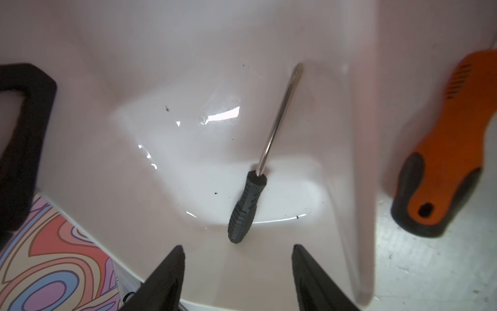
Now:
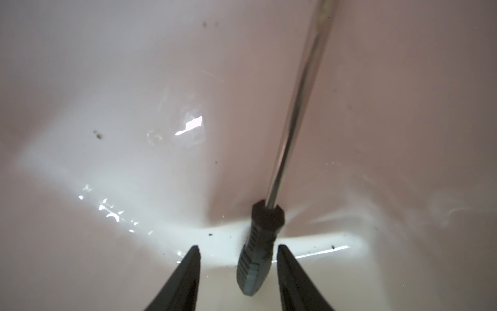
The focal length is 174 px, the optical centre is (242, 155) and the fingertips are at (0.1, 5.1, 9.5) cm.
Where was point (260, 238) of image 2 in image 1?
[250, 192]
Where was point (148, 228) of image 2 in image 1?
[174, 180]
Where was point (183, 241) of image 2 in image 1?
[195, 196]
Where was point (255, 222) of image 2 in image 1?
[249, 181]
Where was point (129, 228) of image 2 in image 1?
[162, 176]
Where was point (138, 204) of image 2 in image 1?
[173, 161]
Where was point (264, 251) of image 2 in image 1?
[250, 202]
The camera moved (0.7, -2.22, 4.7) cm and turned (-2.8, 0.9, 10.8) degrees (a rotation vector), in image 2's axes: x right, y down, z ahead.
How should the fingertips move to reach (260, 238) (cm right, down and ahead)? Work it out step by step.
Match in image 1: (250, 192)
Lens distortion: small
Corrected for the turn = (250, 192) rotated by (2.8, -0.9, -10.8) degrees = (253, 181)
Disparity in y = 181 - 238 = -57 px
Pixels from centre = 181 - 155 = 26 px
Depth = (focal length × move down - pixels from centre × move ahead) / disparity = (174 × (-2.22) - 26 × 4.7) / (-57) = (-386.28 - 122.2) / (-57) = -508.48 / (-57) = 8.9 cm
Right of the camera ≈ 0.9 cm
Down from the camera ≈ 4.0 cm
From the fingertips = (right, down, depth) - fingertips = (0.9, 4.0, 8.9) - (0.1, 5.1, 9.5) = (0.8, -1.1, -0.6) cm
Would closing now pinch that exact spot? maybe
